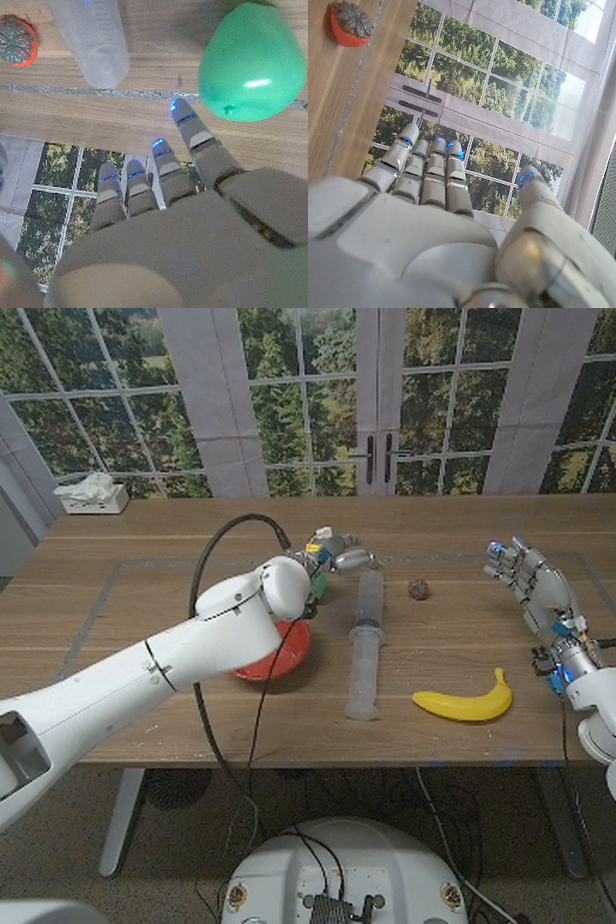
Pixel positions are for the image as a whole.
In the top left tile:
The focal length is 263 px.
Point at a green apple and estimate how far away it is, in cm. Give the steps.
Pixel: (252, 63)
Opposite edges: (220, 22), (276, 114)
Span in pixels = √((276 - 220)² + (114 - 22)²) = 108 px
Physical span ≈ 7.2 cm
Depth = focal length × physical span / span in pixels = 263 × 7.2 / 108 = 17.5 cm
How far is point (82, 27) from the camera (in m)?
0.181
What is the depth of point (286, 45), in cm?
16.5
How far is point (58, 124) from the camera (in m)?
0.530
